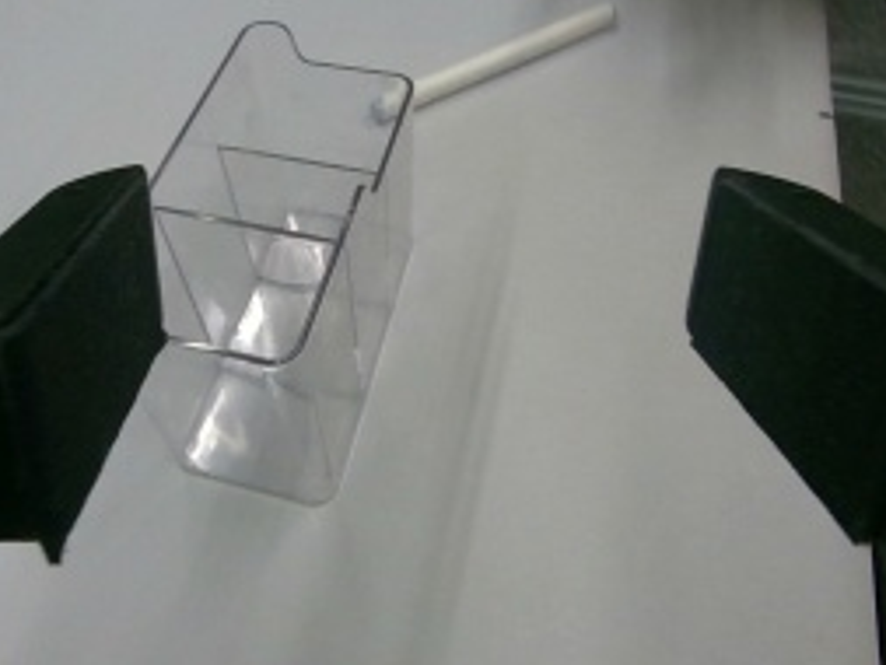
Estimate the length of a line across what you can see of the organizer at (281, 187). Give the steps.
Physical span ≈ 15.3 cm
Edges: (207, 475), (324, 65)
Apparent span = √((324 - 207)² + (475 - 65)²) = 426 px
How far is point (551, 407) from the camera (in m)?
0.285
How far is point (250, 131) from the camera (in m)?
0.278
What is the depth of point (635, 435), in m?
0.275
